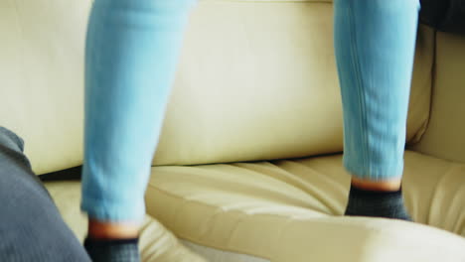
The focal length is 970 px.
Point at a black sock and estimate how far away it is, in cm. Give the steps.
Position in the image: (377, 203)
Edge pixels: (349, 200), (404, 207)
Apparent size = √((404 − 349)² + (207 − 200)²) = 55 px
True size ≈ 7.5 cm
Depth = focal length × true size / apparent size = 970 × 7.5 / 55 = 132.3 cm
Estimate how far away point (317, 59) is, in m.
1.58
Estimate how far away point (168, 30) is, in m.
1.09
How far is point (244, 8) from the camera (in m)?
1.54
